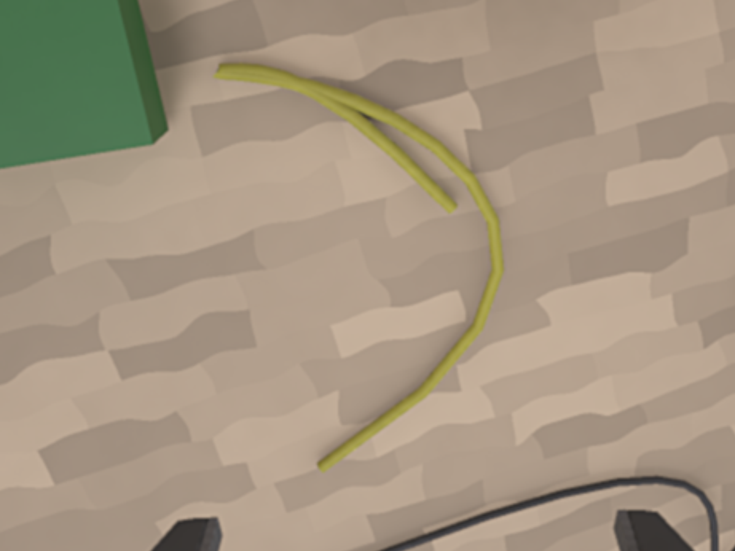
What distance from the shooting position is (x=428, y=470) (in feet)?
1.012

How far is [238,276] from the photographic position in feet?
0.889

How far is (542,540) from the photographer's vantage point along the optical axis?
32.9 cm

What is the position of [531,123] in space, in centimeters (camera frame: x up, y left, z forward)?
(5.8, -6.3, 26.8)

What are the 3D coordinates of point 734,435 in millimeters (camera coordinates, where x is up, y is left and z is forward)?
(-75, -171, 327)

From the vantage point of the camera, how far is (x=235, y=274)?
27.1 centimetres

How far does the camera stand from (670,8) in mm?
262

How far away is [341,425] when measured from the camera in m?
0.296

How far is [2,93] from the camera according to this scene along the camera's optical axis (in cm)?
20.6

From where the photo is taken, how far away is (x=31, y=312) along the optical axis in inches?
10.43

